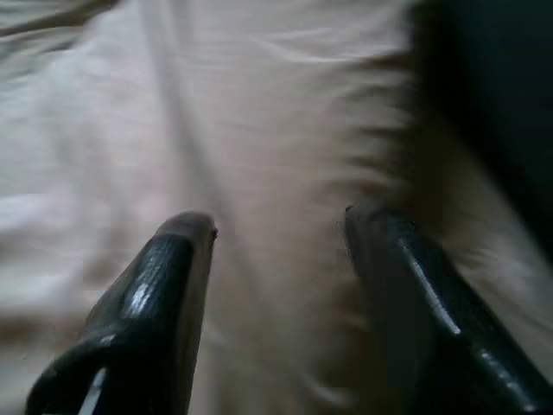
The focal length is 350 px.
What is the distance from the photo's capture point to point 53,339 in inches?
6.44

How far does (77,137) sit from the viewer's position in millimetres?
255

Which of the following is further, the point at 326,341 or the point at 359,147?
the point at 359,147

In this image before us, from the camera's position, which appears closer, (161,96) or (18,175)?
(18,175)

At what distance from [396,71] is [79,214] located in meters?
0.267

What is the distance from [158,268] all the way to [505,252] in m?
0.370

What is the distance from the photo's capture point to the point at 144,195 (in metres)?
0.216

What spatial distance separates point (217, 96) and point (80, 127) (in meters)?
0.106

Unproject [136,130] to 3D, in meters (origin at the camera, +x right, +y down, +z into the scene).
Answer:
(-0.105, -0.054, 0.257)

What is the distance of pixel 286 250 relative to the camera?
0.617 feet

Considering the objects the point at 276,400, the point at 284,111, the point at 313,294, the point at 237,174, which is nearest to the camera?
the point at 276,400

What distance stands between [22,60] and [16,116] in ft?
0.920

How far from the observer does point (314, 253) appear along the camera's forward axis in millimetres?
189

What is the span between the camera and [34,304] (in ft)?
0.567

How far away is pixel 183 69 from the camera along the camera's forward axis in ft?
0.983

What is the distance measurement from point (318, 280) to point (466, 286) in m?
0.123

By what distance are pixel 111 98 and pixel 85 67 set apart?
63 mm

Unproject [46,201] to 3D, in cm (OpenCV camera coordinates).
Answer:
(-14.6, -0.1, 21.8)

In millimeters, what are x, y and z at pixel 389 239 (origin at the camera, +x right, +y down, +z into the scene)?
(24, 8, 74)

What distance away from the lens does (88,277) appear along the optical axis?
0.179 metres

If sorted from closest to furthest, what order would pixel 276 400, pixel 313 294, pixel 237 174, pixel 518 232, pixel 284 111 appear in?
pixel 276 400 < pixel 313 294 < pixel 237 174 < pixel 284 111 < pixel 518 232

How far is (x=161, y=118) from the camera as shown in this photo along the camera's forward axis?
0.263 m

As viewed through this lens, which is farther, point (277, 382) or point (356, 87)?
point (356, 87)
